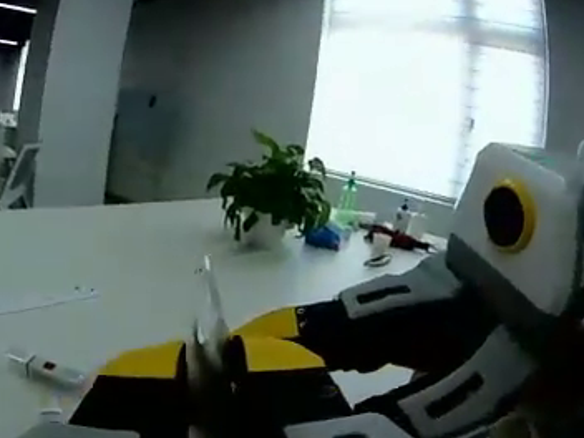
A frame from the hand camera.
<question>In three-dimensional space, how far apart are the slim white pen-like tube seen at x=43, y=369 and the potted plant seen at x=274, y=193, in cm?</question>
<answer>81.7cm.</answer>
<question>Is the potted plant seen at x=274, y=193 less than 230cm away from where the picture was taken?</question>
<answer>Yep.</answer>
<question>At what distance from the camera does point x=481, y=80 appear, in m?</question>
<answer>2.030m.</answer>
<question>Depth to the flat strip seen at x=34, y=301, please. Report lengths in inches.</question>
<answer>20.3in.</answer>
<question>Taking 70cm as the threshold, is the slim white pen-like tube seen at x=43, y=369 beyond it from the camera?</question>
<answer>Nope.</answer>
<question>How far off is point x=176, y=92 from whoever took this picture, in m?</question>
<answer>3.266m.</answer>
